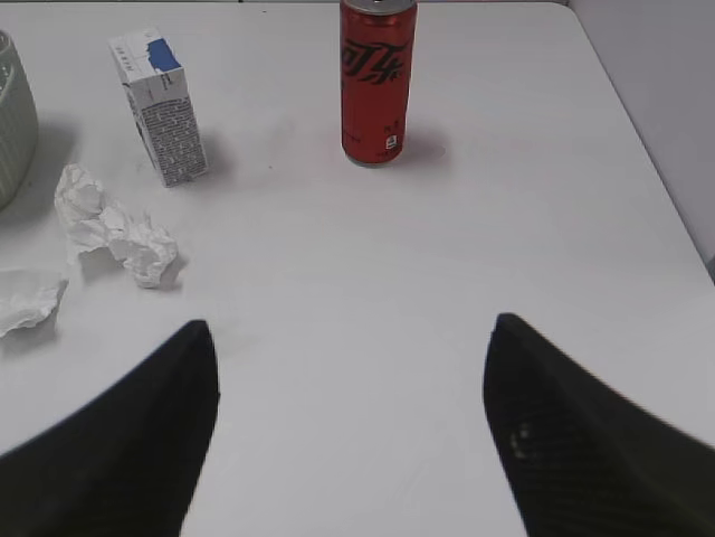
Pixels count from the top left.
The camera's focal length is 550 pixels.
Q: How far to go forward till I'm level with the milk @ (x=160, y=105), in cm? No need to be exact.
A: ~32 cm.
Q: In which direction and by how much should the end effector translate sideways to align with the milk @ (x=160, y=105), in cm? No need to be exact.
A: Left: 14 cm.
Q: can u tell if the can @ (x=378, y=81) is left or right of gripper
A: Right.
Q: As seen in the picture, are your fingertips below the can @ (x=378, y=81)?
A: Yes.
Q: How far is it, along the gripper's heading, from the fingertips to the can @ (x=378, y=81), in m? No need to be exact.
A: ~0.32 m.
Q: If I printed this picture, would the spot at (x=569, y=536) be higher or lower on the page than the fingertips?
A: Lower.
